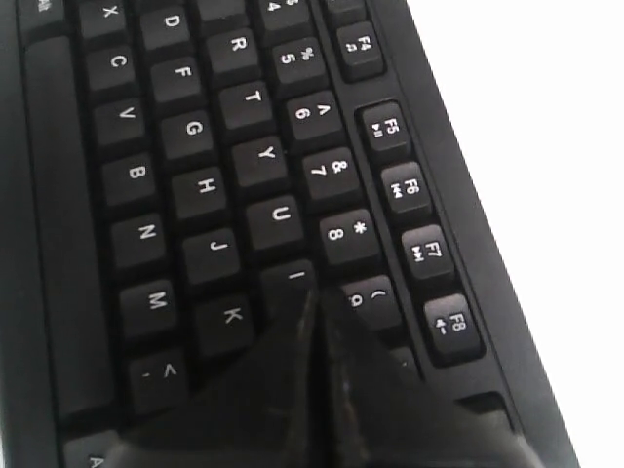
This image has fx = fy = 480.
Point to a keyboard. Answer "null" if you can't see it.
(196, 195)
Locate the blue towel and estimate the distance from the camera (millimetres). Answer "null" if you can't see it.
null
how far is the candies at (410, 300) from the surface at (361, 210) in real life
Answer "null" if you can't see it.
null
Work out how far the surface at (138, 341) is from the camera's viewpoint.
Roughly 127 millimeters.
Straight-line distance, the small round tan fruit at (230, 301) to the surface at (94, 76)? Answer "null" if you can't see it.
null
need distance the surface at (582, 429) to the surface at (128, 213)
Roughly 141 millimeters.
